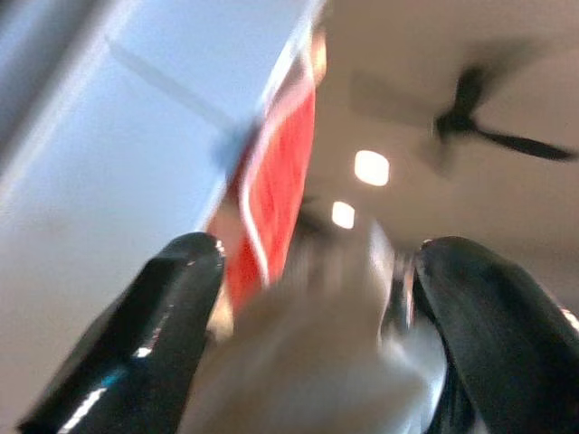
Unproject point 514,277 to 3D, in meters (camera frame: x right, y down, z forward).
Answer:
(0.043, 0.012, 0.071)

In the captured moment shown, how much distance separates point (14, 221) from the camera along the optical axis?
0.290m

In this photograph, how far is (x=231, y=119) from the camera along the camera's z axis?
12.83 inches

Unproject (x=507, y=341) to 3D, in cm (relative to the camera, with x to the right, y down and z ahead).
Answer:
(3.9, 2.3, 6.7)

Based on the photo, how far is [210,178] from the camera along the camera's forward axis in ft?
1.150

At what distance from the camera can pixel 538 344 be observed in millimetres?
61

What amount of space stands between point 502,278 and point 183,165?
31.1cm

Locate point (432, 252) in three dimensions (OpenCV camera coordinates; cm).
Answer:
(3.7, 1.0, 9.8)

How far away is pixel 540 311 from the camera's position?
6.4 cm

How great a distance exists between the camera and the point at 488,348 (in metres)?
0.071

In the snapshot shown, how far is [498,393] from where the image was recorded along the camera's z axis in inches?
2.69

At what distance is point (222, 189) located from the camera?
1.162 feet

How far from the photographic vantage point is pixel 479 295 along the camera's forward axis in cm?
7.4
